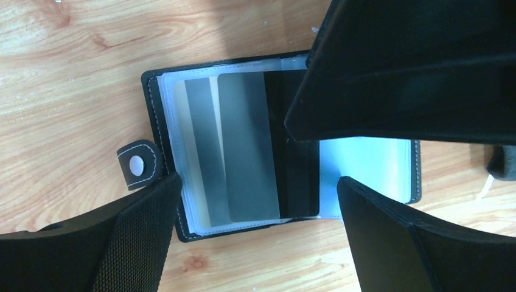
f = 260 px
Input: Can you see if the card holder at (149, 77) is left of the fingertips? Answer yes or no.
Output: yes
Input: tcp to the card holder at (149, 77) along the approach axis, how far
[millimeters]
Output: around 40 mm
